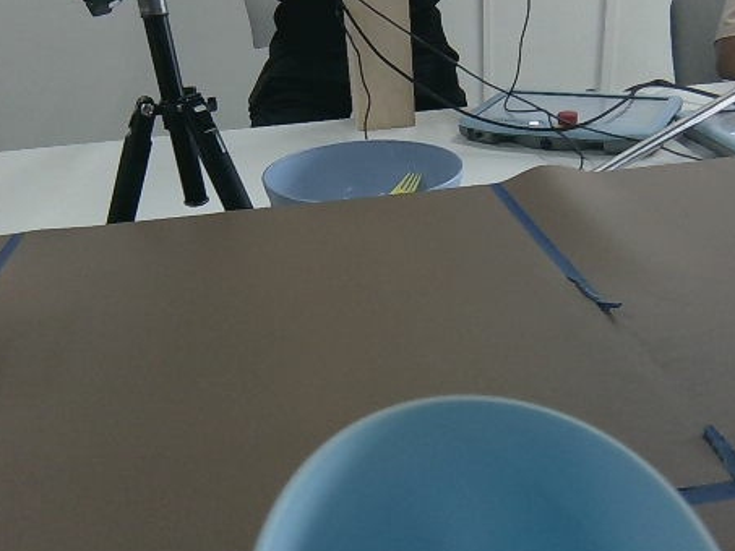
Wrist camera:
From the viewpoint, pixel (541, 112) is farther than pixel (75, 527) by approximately 0.808 m.
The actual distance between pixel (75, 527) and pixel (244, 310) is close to 0.188 m.
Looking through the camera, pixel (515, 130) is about 1.070 m away.
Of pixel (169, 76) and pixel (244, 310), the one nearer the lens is pixel (244, 310).
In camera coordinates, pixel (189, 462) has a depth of 0.350 m.
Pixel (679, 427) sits 0.343 m from the camera.
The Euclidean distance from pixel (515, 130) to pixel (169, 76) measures 0.564 m.
